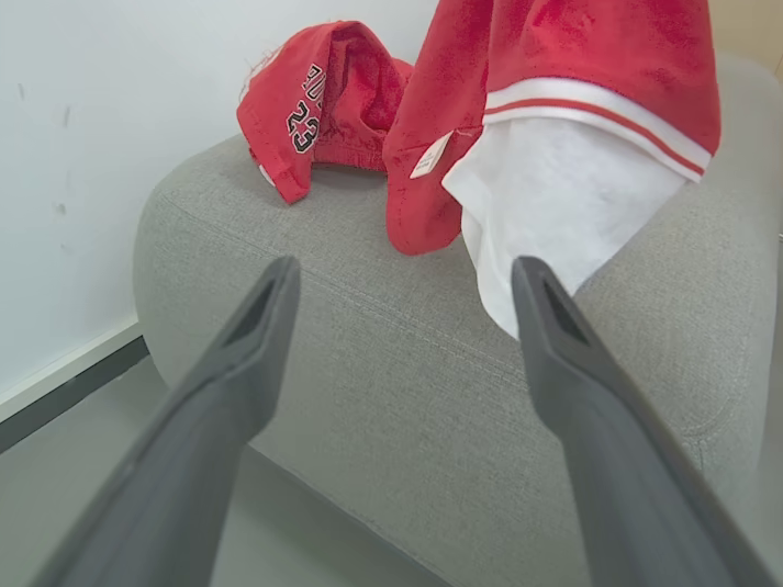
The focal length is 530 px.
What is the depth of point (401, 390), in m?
0.38
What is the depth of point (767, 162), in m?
0.64
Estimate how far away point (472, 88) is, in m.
0.31
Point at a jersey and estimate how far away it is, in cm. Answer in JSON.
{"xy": [575, 36], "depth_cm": 24.4}
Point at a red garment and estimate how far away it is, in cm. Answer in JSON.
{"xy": [324, 100], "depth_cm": 44.1}
